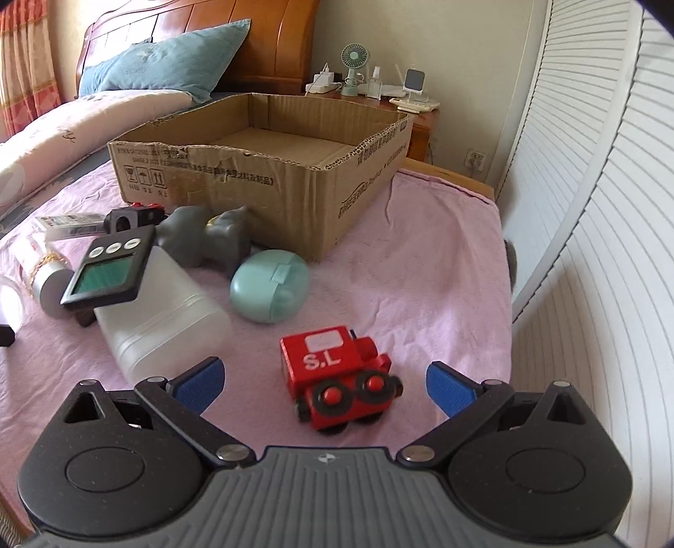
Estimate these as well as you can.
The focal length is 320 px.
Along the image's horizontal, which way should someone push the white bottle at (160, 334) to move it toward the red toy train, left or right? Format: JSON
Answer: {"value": "right"}
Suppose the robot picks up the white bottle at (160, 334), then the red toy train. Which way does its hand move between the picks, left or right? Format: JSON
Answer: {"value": "right"}
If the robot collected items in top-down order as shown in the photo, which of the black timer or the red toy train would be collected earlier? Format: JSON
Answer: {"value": "the black timer"}
